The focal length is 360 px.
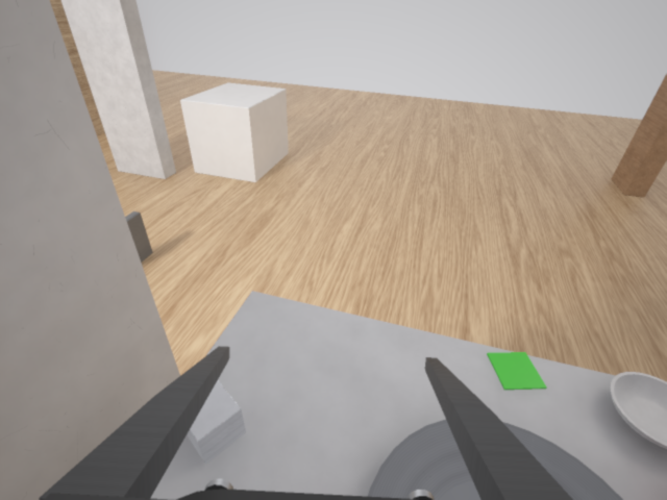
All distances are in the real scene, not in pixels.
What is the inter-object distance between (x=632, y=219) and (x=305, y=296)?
74.35 inches

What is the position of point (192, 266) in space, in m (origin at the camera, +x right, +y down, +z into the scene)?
(-0.594, 0.068, 1.506)

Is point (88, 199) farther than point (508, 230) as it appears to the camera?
No

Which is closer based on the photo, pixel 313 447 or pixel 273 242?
pixel 313 447

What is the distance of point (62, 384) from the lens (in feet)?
1.50

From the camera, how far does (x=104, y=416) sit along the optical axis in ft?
1.77

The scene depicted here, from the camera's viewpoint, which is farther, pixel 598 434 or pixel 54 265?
pixel 54 265

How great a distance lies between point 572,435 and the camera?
346 millimetres

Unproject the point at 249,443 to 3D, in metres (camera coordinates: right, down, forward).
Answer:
(-0.077, 0.178, 0.330)

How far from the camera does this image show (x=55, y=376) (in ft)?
1.46

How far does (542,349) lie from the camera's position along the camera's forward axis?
121.2cm

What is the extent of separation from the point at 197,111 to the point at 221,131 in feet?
0.54

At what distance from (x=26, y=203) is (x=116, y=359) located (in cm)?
27.1

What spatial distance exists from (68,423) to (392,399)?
43.5cm

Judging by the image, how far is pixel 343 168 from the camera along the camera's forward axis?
241.2 centimetres

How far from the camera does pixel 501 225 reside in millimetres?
1872

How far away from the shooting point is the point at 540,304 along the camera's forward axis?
4.564 ft

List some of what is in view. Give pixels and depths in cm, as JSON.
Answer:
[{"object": "bowl", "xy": [642, 404], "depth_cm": 37.2}, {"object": "tile", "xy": [516, 371], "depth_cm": 40.2}]
